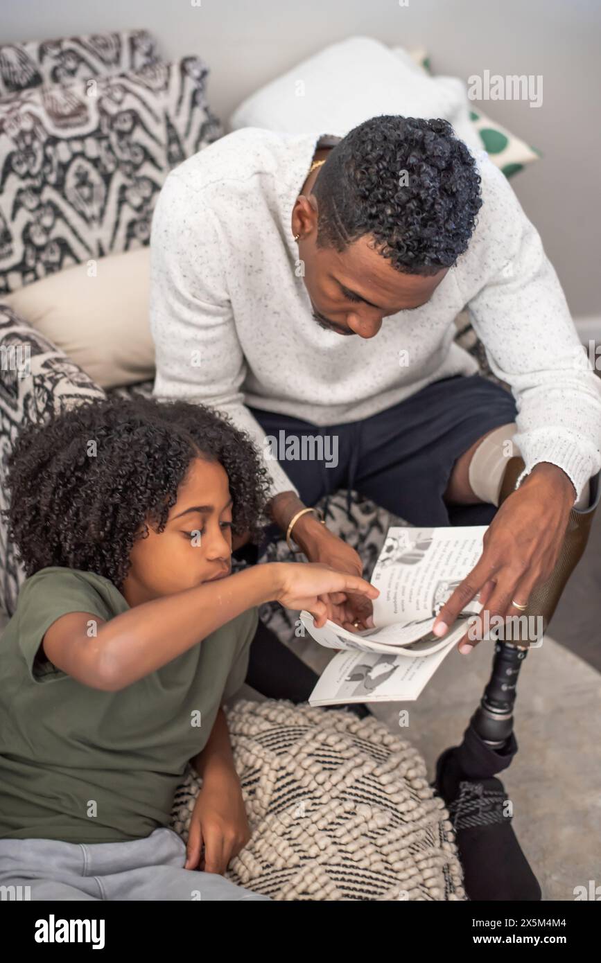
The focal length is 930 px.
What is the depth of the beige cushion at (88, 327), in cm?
189.0
